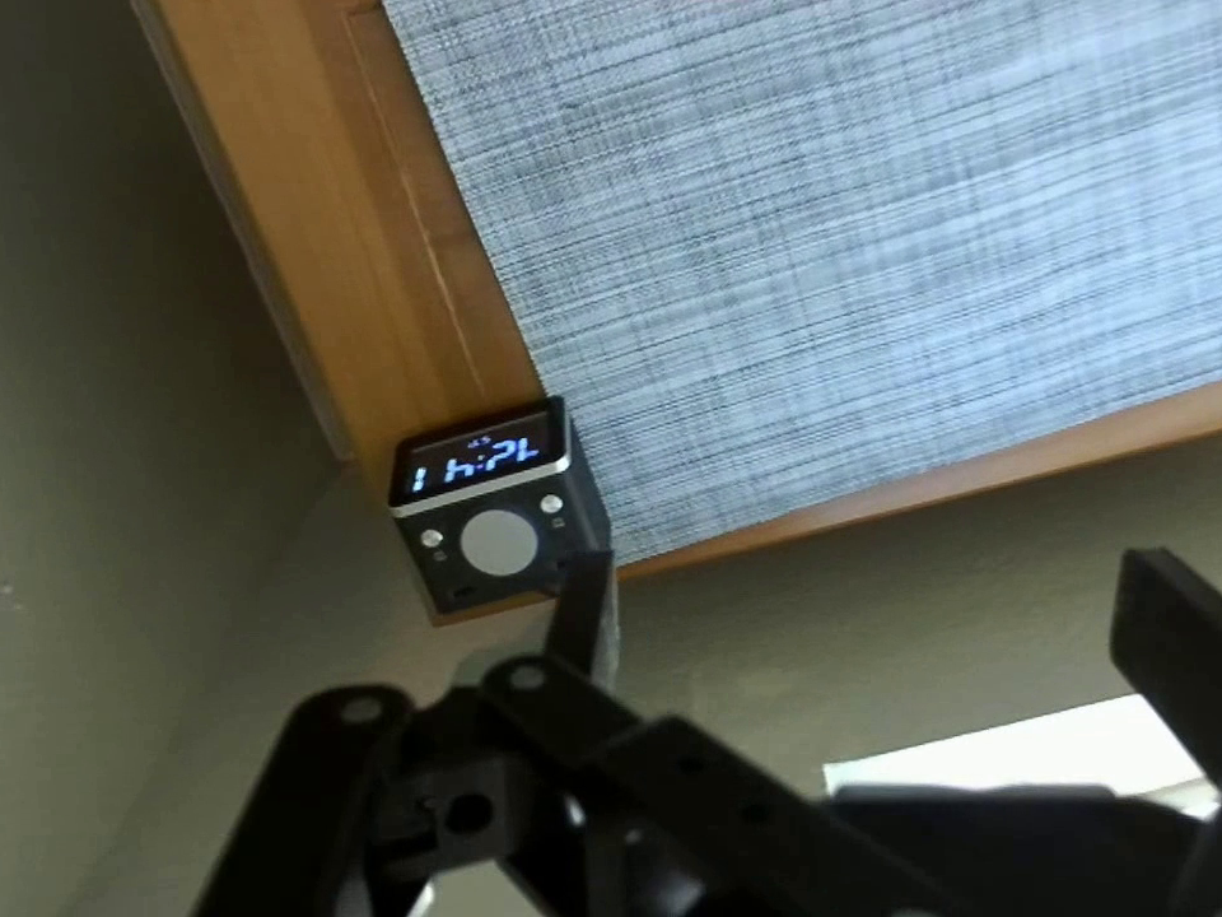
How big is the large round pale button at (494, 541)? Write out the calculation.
Physical size ≈ 4.0 cm
Opposite edges: (461, 533), (536, 552)
Apparent size = √((536 − 461)² + (552 − 533)²) = 77 px
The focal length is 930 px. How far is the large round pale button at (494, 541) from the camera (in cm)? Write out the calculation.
Depth = focal length × physical size / apparent size = 930 × 4.0 / 77 = 48.3 cm
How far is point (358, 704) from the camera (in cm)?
10.7
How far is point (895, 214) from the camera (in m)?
0.502
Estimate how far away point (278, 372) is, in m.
0.960
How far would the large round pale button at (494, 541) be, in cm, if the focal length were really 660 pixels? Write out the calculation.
Depth = focal length × physical size / apparent size = 660 × 4.0 / 77 = 34.3 cm
